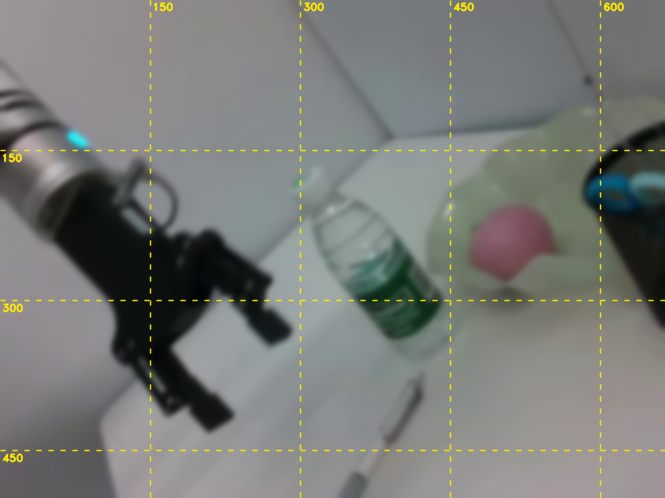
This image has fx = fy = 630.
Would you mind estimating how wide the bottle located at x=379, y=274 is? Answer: About 6.0 centimeters across.
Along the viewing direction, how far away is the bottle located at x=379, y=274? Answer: The camera is 47.9 centimeters from the bottle located at x=379, y=274.
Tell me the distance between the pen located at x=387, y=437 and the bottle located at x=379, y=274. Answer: Roughly 12.0 centimeters.
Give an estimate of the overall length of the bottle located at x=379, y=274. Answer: I'd put the bottle located at x=379, y=274 at 18.1 centimeters.
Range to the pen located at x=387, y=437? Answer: It's roughly 46.2 centimeters from the lens.
